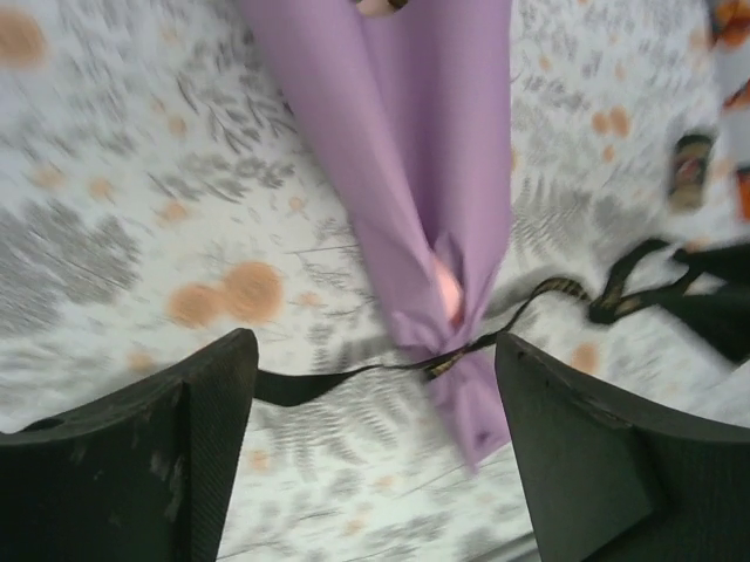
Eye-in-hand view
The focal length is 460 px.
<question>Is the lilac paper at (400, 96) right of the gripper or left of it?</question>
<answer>Right</answer>
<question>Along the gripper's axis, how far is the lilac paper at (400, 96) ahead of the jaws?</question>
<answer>~27.6 centimeters</answer>
